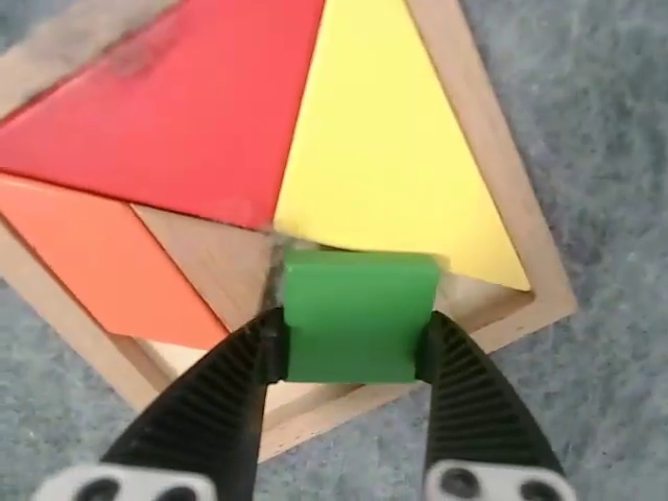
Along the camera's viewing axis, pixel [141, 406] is 5.2 inches out.
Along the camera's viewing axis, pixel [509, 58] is 4.4 inches out.
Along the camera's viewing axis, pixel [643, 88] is 4.6 inches out.
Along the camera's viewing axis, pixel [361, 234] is 4.7 inches out.
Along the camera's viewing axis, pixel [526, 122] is 4.6 inches out.
